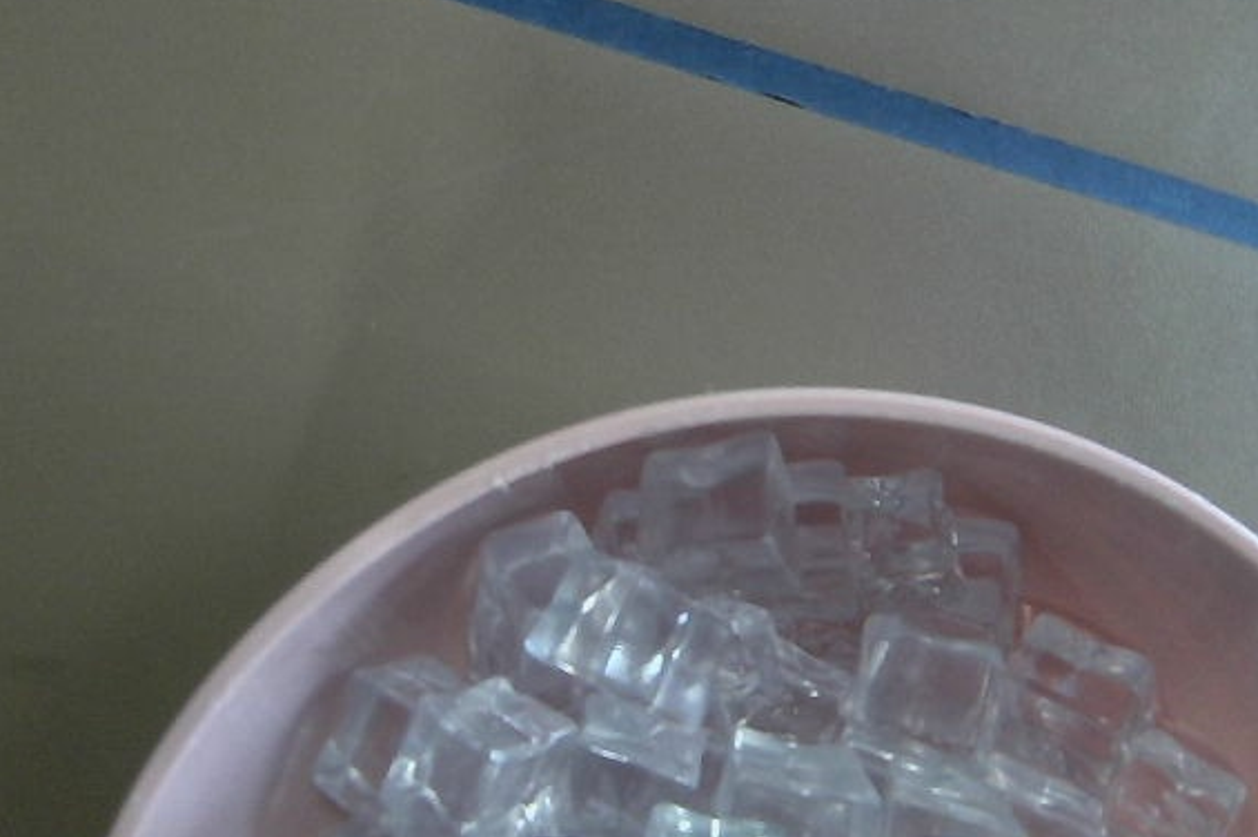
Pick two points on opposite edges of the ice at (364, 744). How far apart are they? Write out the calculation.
Actual span ≈ 2.9 cm
Opposite edges: (331, 800), (418, 658)
Apparent span = sqrt((418 - 331)^2 + (800 - 658)^2) = 167 px
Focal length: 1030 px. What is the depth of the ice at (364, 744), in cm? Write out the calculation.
Depth = focal length * actual span / apparent span = 1030 * 2.9 / 167 = 17.9 cm
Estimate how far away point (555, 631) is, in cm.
17.2
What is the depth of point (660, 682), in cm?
17.5
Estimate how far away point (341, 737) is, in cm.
18.5
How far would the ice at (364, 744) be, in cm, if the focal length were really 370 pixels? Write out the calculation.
Depth = focal length * actual span / apparent span = 370 * 2.9 / 167 = 6.4 cm
